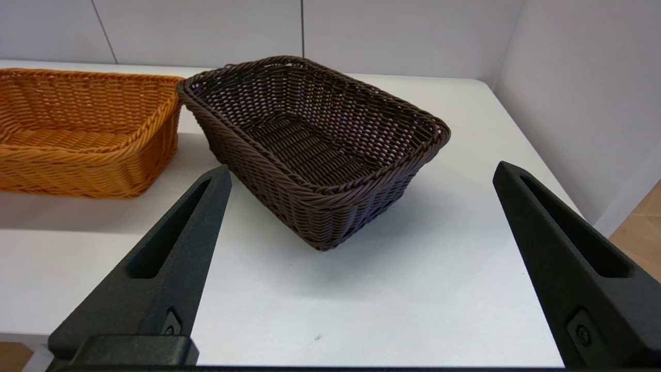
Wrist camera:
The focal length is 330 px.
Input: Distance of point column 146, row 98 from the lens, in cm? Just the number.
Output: 44.9
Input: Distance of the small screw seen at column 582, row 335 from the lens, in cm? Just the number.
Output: 7.6
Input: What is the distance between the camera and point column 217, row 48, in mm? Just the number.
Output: 652
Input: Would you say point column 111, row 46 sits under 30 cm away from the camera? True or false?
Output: false
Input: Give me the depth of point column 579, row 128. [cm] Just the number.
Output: 42.4
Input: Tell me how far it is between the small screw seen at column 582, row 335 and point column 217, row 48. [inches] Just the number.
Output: 28.0
